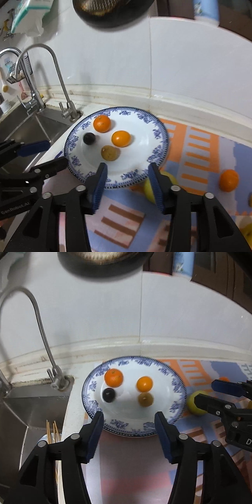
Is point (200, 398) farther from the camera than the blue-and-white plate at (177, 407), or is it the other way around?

the blue-and-white plate at (177, 407)

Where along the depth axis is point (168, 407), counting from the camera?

approximately 0.207m

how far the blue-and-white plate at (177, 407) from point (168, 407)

approximately 0.016m

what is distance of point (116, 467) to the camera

approximately 0.136m

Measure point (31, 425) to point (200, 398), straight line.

approximately 0.336m

